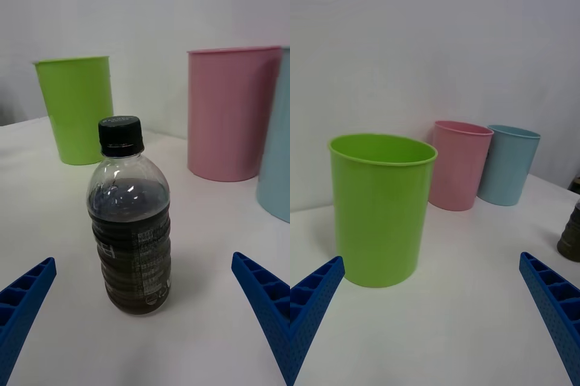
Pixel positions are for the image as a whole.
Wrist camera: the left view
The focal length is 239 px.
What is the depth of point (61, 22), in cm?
83.0
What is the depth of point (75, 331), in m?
0.223
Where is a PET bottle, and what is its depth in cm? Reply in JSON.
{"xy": [129, 223], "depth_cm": 17.3}
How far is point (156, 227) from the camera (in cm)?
18.5
